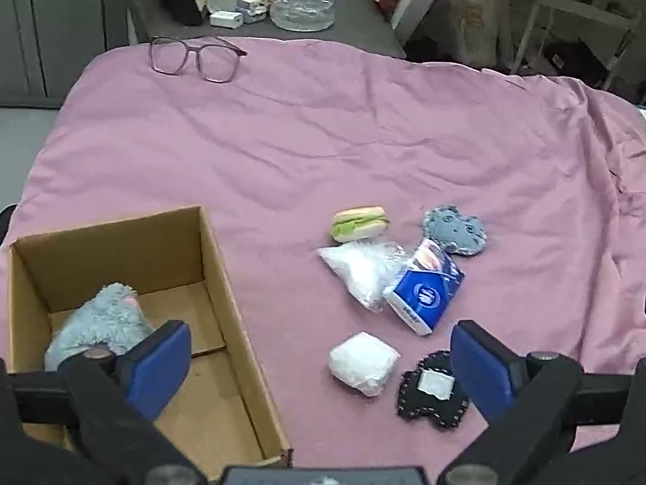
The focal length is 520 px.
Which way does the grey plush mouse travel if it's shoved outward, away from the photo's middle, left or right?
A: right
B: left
B
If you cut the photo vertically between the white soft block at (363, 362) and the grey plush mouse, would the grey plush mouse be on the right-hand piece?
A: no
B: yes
A
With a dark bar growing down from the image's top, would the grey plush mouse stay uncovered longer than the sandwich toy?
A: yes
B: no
A
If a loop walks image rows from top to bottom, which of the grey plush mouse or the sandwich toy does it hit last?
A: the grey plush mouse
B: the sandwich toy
A
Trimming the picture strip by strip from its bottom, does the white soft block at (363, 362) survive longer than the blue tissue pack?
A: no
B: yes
A
